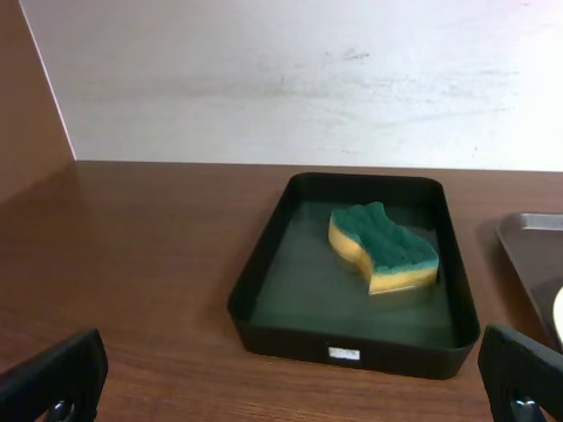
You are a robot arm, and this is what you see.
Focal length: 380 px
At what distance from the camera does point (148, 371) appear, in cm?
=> 29.9 centimeters
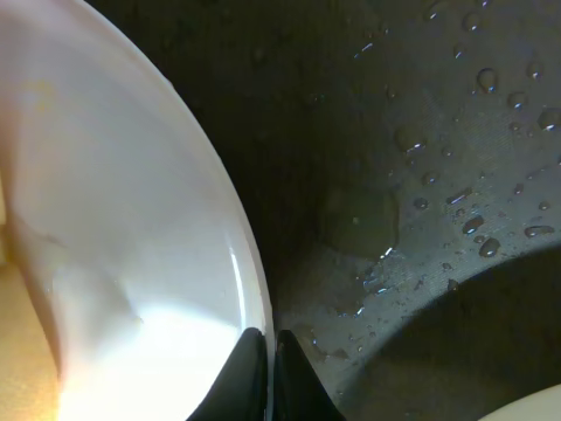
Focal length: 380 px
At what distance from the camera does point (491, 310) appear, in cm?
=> 9.3 centimeters
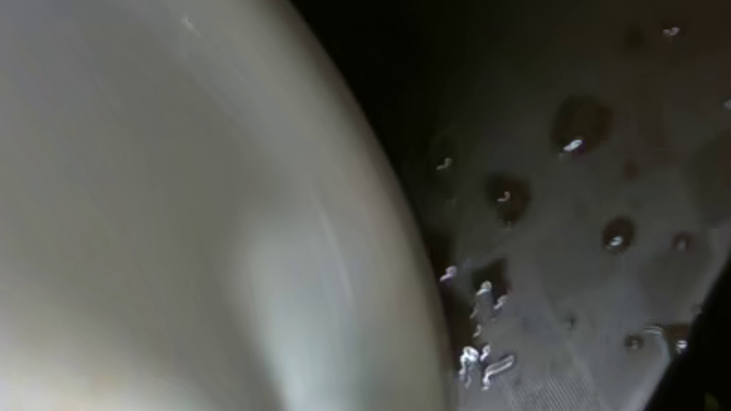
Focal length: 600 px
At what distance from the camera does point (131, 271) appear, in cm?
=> 8.6 centimeters
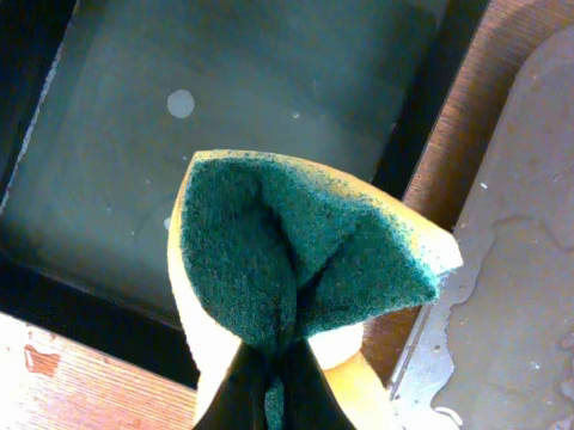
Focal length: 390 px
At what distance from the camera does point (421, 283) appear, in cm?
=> 8.6 centimeters
